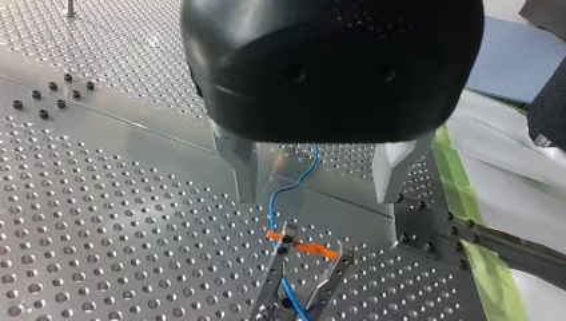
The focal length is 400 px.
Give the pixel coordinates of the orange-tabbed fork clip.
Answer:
[314,249]

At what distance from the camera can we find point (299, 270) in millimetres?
381

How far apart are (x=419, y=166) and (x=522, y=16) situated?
4.156 feet

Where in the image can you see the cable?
[272, 213]

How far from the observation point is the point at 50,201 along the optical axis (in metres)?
0.357

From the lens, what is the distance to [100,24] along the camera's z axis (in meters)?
0.690

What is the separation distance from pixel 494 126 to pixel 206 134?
697mm

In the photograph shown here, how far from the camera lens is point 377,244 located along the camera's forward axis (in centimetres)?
44.8

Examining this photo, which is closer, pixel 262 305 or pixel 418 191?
pixel 262 305

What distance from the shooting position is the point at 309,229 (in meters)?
0.434

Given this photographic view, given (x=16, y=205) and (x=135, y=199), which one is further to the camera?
(x=135, y=199)

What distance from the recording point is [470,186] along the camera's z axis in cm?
63.0

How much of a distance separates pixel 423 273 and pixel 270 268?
307 mm

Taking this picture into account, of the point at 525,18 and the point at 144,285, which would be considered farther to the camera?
the point at 525,18

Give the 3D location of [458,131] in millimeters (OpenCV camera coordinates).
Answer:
(341, -83, 812)

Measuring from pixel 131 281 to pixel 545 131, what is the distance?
101.5 centimetres

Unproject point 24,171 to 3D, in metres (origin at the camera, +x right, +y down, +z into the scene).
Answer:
(-0.243, -0.001, 0.376)

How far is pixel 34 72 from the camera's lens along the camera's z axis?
510mm

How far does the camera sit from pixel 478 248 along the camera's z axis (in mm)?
500
